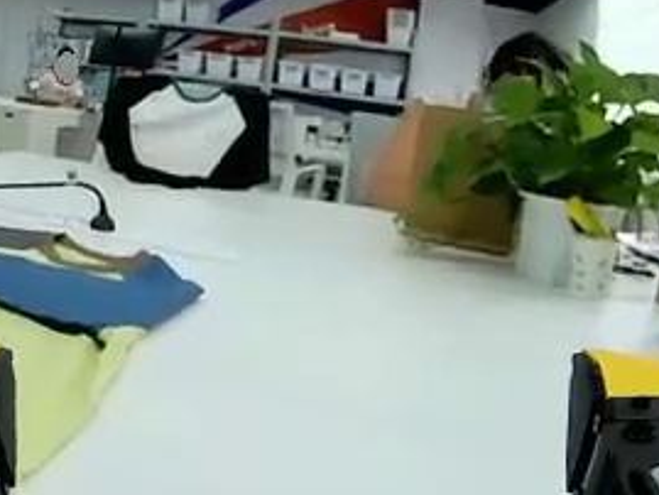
Relative to the camera, pixel (x=77, y=292) sits at a depth of 44 cm.
The camera depth at pixel (x=449, y=50) is 497 cm.
The camera is separated from pixel (x=331, y=94) by 504 cm.
The image puts pixel (x=530, y=488) at a depth of 27 cm.
Looking at pixel (x=603, y=33) and pixel (x=380, y=393), the camera sits closer to pixel (x=380, y=393).
From where the picture was taken, pixel (x=398, y=158) is about 130 cm away.
Pixel (x=331, y=94) and pixel (x=449, y=50) are 132 cm apart.
